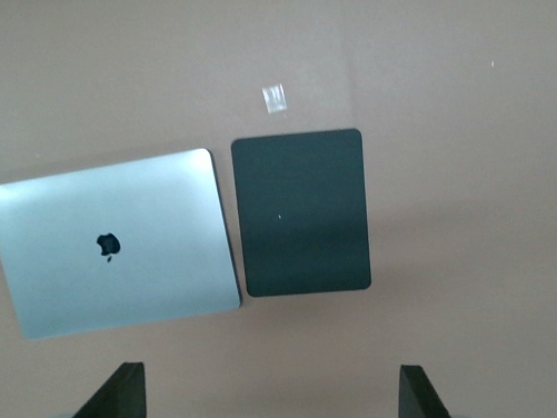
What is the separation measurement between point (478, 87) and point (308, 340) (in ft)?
1.268

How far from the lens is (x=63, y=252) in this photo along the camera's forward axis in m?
0.574

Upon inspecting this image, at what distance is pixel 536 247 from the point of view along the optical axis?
0.529 meters

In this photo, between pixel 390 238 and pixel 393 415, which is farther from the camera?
pixel 393 415

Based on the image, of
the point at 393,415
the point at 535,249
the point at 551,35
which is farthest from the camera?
the point at 393,415

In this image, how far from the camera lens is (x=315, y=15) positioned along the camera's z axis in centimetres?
51.1

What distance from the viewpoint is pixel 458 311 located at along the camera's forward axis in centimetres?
55.0

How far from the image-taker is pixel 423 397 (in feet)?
0.400

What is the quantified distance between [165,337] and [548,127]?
562 millimetres

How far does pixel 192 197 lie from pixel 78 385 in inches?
12.63

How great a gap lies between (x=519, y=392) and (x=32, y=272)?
671 mm

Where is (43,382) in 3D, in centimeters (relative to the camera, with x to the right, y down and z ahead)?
(-32.9, 24.5, 61.7)

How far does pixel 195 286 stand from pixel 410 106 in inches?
13.96

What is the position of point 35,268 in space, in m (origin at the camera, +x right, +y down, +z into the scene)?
(-0.321, 0.079, 0.582)

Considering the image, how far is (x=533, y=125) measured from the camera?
508mm

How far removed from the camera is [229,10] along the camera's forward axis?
519 millimetres

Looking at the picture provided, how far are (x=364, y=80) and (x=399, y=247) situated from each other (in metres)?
0.213

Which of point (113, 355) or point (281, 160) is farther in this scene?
point (113, 355)

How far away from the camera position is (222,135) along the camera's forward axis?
542 mm

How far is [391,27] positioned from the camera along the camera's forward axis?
505 millimetres

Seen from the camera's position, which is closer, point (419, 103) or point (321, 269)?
point (419, 103)

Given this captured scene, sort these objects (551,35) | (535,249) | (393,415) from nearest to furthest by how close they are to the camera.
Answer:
(551,35) < (535,249) < (393,415)

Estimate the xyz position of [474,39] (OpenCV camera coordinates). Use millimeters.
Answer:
(233, -202, 499)
